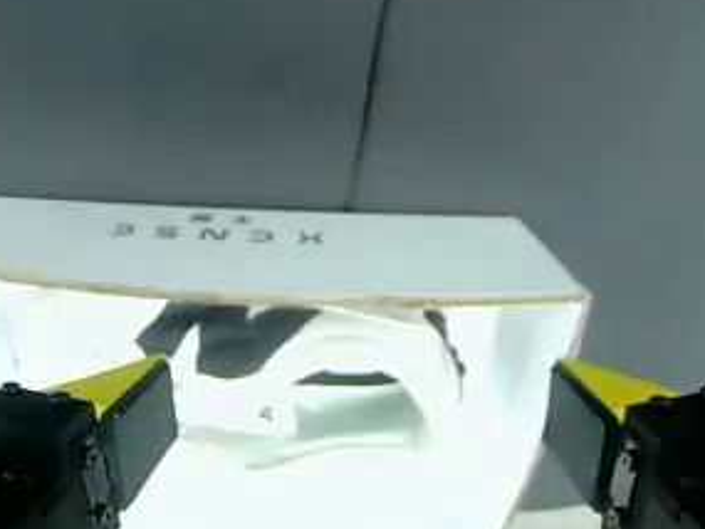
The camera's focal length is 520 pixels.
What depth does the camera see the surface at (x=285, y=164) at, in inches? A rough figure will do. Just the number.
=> 12
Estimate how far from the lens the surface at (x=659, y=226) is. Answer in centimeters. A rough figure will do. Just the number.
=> 34
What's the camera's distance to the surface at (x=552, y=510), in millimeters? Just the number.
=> 497
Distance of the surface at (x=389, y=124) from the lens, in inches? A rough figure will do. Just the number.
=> 12
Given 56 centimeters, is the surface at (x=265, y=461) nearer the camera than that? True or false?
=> True
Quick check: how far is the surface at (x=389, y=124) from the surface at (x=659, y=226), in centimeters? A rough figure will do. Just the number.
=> 22
